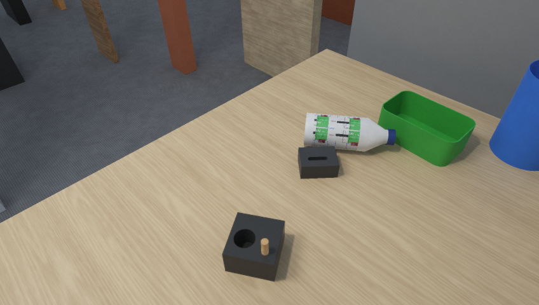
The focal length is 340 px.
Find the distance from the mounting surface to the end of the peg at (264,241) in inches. approximately 1.0 in
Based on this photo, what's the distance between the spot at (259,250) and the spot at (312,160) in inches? approximately 8.3 in
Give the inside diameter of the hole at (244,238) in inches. approximately 1.2 in
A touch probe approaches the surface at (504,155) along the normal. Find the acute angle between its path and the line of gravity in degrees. approximately 89°
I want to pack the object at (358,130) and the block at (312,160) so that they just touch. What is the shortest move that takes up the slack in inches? approximately 0.3 in
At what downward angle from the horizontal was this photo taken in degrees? approximately 43°
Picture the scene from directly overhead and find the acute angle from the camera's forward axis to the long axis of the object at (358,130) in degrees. approximately 80°
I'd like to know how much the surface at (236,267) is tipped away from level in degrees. approximately 90°
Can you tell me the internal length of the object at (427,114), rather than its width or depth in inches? approximately 5.8 in
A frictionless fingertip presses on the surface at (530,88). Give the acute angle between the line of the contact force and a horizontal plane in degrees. approximately 1°
